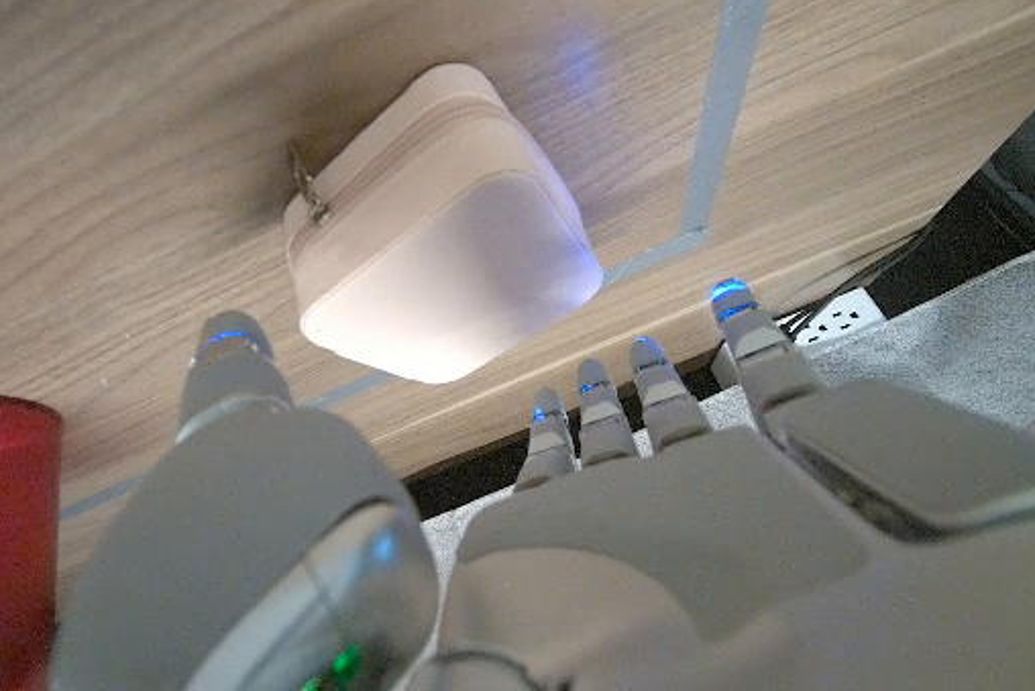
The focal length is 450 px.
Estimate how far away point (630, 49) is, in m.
0.161
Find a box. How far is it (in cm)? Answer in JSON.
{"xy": [441, 225], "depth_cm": 13.3}
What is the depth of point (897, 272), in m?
0.454
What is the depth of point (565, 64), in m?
0.158
